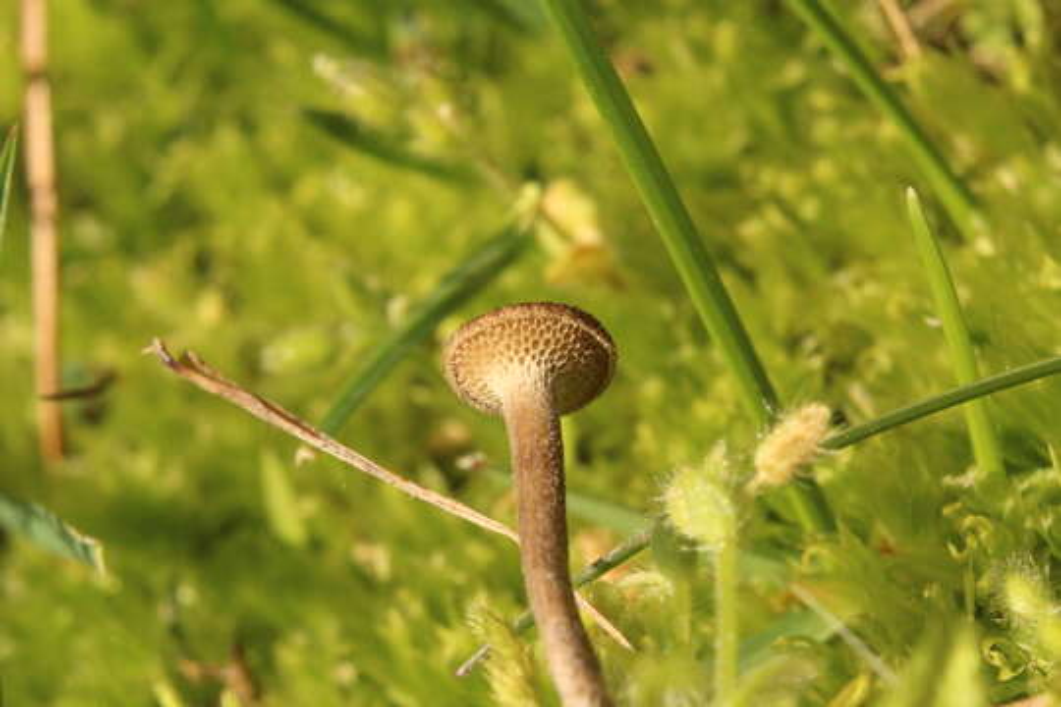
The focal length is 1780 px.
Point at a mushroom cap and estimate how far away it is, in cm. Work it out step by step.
Position in the image: (531, 356)
Edges: (443, 358), (614, 352)
Apparent span = sqrt((614 - 443)^2 + (358 - 352)^2) = 171 px
Actual span: about 1.6 cm
Depth = focal length * actual span / apparent span = 1780 * 1.6 / 171 = 16.7 cm
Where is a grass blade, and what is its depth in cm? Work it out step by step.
Position in the image: (955, 336)
Edges: (912, 189), (995, 474)
Apparent span = sqrt((995 - 912)^2 + (474 - 189)^2) = 297 px
Actual span: about 2.6 cm
Depth = focal length * actual span / apparent span = 1780 * 2.6 / 297 = 15.6 cm
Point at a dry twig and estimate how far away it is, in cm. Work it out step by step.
Position in the image: (340, 450)
Edges: (152, 344), (631, 647)
Apparent span = sqrt((631 - 152)^2 + (647 - 344)^2) = 567 px
Actual span: about 5.4 cm
Depth = focal length * actual span / apparent span = 1780 * 5.4 / 567 = 17.0 cm
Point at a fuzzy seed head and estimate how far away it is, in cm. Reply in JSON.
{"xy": [790, 446], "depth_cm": 14.4}
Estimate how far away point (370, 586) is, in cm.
21.4
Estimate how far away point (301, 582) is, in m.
0.217
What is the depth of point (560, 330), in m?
0.160
